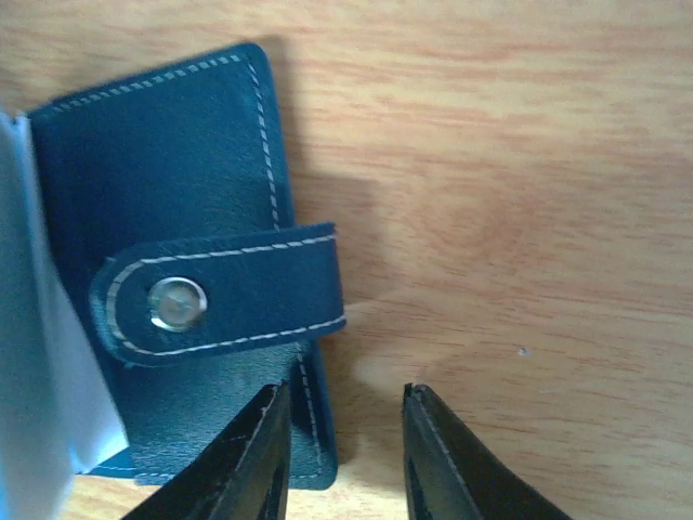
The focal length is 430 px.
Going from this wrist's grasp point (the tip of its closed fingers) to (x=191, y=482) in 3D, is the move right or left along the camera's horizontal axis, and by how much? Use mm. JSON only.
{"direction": "left", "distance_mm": 21}

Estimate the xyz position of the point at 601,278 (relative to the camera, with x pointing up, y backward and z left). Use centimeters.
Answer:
(-0.4, -8.6, -5.3)

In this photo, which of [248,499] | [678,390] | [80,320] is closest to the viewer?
[248,499]

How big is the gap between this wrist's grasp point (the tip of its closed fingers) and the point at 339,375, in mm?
10

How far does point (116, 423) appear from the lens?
11.0cm

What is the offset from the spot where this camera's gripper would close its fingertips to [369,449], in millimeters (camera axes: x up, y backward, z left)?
(-13, -9, -6)

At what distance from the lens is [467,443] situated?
6.5cm

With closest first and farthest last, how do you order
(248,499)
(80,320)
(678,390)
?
(248,499)
(678,390)
(80,320)

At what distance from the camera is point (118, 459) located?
0.371 feet

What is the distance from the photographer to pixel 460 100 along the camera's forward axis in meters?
0.089

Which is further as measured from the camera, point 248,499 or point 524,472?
point 524,472

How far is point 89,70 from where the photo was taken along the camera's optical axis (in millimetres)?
111

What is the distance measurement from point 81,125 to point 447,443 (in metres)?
0.104

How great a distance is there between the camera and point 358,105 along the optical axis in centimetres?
9.4

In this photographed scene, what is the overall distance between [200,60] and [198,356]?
0.064 meters

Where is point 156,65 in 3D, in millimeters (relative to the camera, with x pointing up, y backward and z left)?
(48, -106, 47)

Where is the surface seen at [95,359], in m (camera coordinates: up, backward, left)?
(-0.026, -0.108, 0.063)

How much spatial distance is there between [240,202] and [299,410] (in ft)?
0.160

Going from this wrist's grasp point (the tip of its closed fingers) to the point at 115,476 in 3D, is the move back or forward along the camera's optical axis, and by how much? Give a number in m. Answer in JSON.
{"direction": "forward", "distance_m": 0.020}

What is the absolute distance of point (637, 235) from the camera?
83 mm

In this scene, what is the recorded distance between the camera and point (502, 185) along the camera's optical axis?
0.291 ft

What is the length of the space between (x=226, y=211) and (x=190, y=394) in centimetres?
4.7

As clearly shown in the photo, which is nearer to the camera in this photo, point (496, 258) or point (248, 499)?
point (248, 499)

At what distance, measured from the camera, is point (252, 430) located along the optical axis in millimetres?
71

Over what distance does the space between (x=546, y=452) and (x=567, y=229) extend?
0.162ft

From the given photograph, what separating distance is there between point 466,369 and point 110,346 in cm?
7.2

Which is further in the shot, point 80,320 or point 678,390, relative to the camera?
point 80,320
